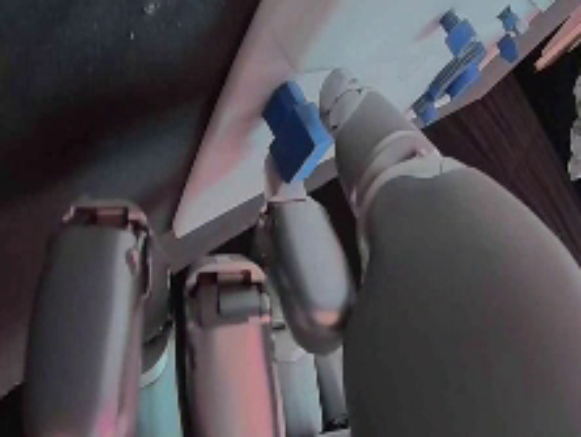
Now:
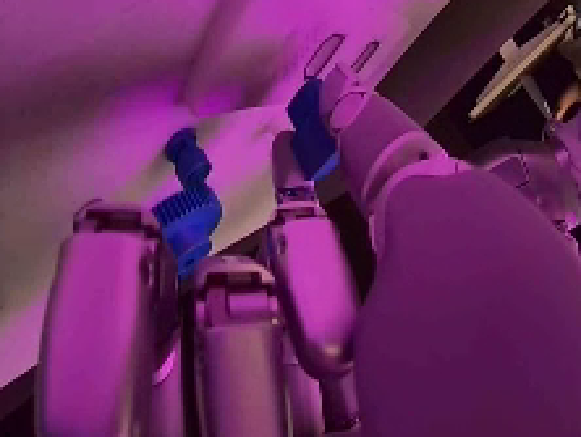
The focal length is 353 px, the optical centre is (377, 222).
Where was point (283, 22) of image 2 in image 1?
out of view
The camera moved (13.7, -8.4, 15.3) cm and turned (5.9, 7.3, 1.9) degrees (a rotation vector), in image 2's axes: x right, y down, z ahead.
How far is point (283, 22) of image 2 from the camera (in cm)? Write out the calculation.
Same point in image 1: out of view, so can't triangulate
Depth ≈ 10.6 cm
